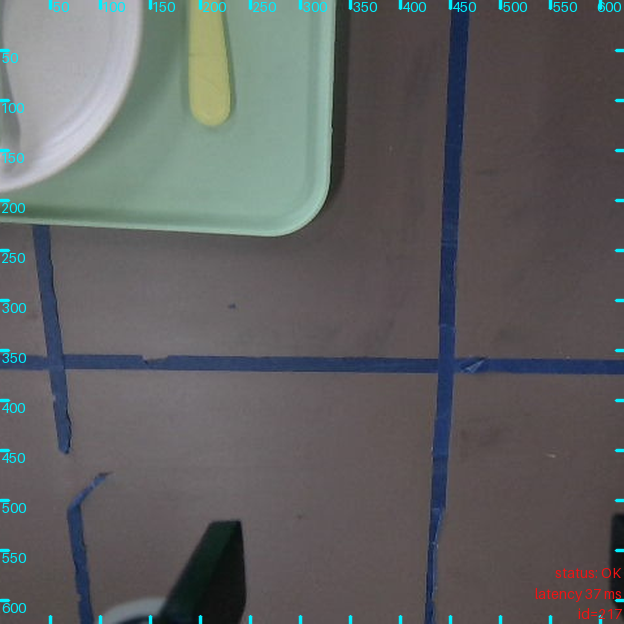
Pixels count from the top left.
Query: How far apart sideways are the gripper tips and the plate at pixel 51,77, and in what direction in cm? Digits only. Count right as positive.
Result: -19.4
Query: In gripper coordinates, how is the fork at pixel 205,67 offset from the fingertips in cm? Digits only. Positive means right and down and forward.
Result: (-10.9, -17.6, 19.2)
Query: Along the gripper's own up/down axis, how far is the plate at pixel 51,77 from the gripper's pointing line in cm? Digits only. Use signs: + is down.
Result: -17.0
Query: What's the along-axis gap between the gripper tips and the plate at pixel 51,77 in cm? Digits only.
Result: 18.8
